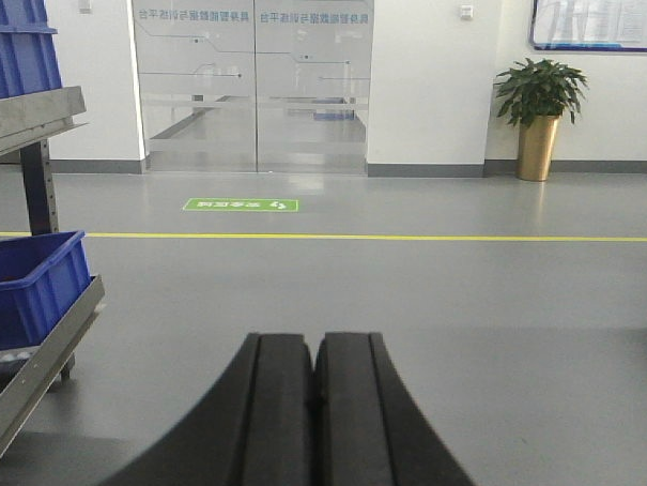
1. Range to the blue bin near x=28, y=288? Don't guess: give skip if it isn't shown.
That's 113 centimeters.
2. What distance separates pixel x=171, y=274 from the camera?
The camera is 240 centimeters from pixel x=171, y=274.
